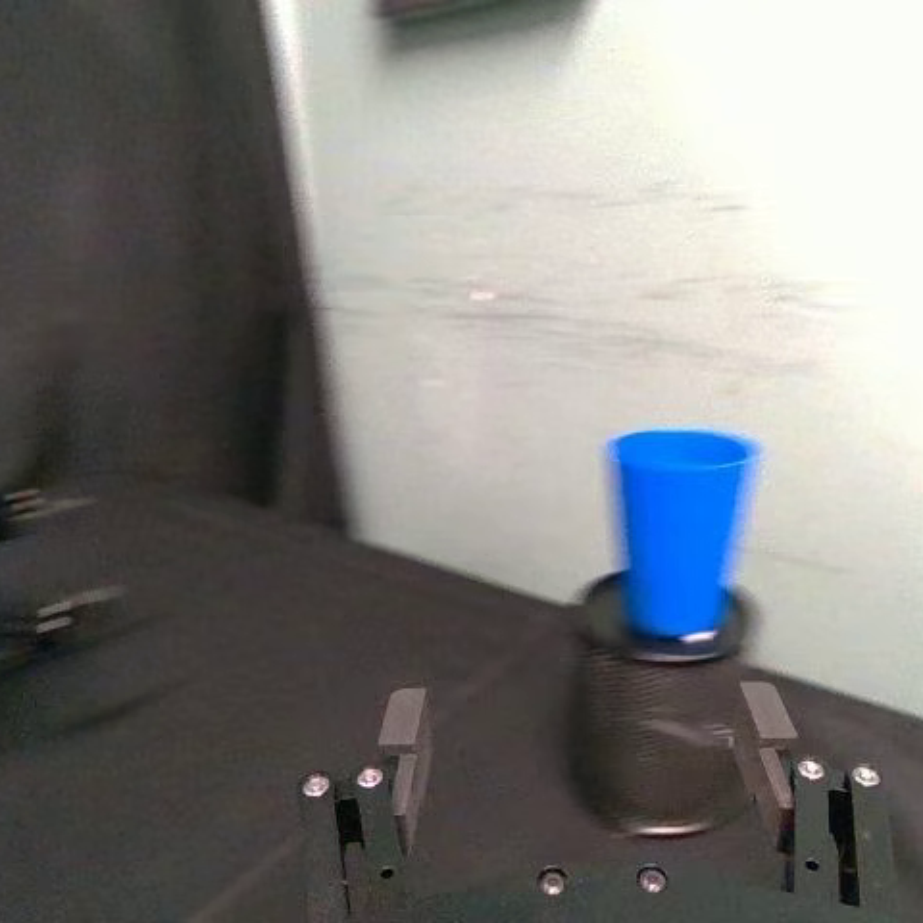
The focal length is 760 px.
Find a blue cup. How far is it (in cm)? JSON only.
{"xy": [685, 479], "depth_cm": 30.6}
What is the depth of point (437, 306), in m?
0.918
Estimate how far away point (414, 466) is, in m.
1.017
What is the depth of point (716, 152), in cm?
67.1
